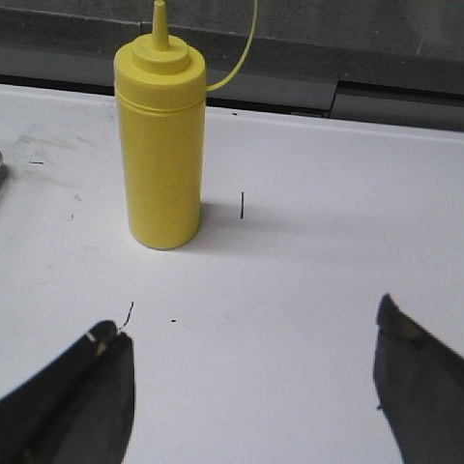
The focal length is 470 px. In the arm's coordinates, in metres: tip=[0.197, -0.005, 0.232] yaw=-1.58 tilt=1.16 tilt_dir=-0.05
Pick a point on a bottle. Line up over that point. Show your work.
Bottle: at (159, 72)
Where the gripper would land: below the image
Gap right in the image: about -0.052 m
Gap up in the image: about 0.225 m
Image right, in the arm's axes = (cos(yaw), sin(yaw)) = (cos(-1.58), sin(-1.58)) = (-0.009, -1.000)
Image up, in the arm's axes = (-sin(yaw), cos(yaw)) = (1.000, -0.009)
Move = gap right * image right + gap up * image up = -0.052 * (-0.009, -1.000) + 0.225 * (1.000, -0.009) = (0.225, 0.050) m
Target = tip + move = (0.197, -0.005) + (0.225, 0.050) = (0.422, 0.045) m
Distance to move = sqrt(0.225^2 + 0.050^2) = 0.230 m
Lined up before the move (within 0.02 m)? 0.230 >= 0.02, so no
